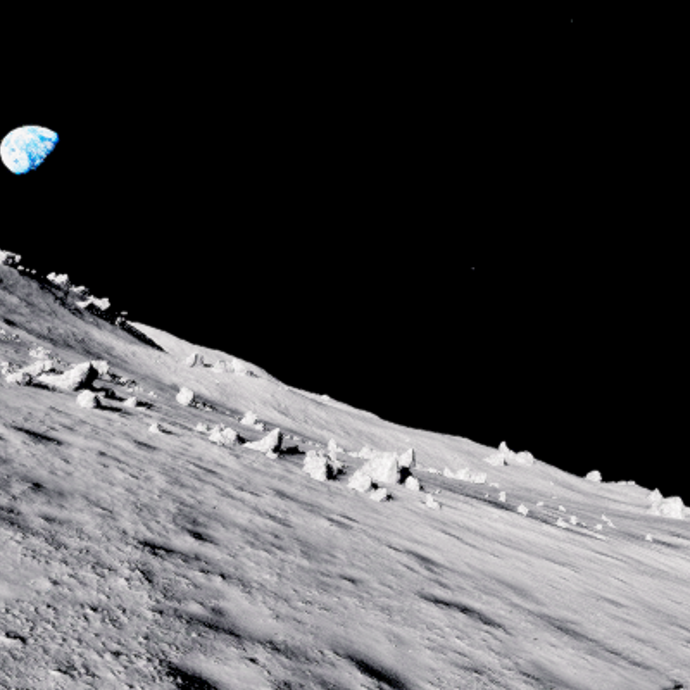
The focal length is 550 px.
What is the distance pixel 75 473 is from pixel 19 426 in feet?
12.5

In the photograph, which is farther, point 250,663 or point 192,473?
point 192,473

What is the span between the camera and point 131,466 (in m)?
12.2

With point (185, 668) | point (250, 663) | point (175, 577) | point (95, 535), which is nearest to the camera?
point (185, 668)

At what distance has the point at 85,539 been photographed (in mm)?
7214

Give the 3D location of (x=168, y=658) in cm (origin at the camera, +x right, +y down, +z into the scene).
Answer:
(-145, 266, 492)

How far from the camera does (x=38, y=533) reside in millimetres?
6968

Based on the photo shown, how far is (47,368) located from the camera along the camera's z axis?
3038 centimetres

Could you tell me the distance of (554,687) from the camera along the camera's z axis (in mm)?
6415

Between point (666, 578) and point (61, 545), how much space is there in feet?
53.4

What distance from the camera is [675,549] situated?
21.1m

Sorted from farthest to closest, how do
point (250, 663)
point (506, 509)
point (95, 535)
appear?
point (506, 509) → point (95, 535) → point (250, 663)

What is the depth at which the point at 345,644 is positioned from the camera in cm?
615

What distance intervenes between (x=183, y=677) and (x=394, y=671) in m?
2.23

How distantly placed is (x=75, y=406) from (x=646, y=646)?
18118 mm

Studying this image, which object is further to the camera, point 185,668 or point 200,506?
point 200,506

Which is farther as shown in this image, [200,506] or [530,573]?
[530,573]

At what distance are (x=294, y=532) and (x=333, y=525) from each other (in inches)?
62.2

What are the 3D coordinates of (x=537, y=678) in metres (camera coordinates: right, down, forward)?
(2.36, 4.07, 6.54)

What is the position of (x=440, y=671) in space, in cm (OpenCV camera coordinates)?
(109, 362, 607)

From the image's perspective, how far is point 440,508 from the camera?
17665mm

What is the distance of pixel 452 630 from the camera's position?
7419 mm

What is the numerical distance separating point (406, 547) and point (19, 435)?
8.28 m
